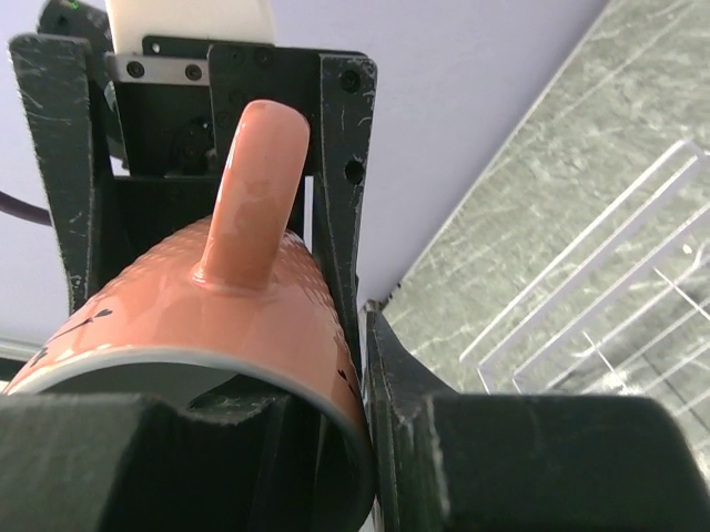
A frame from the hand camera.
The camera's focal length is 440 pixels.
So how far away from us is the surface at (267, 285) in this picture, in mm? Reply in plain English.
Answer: The depth of the surface at (267, 285) is 99 millimetres.
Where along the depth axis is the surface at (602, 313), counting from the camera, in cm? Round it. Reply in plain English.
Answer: Looking through the camera, the surface at (602, 313) is about 46 centimetres away.
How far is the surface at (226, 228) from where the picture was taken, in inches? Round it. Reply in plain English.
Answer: Along the camera's viewing axis, the surface at (226, 228) is 4 inches out.
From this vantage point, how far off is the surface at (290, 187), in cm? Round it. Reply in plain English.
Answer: The camera is separated from the surface at (290, 187) by 9 centimetres.
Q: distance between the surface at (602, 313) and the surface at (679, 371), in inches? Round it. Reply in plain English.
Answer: From the surface at (602, 313) to the surface at (679, 371) it is 4 inches.
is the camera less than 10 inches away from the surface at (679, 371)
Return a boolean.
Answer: False
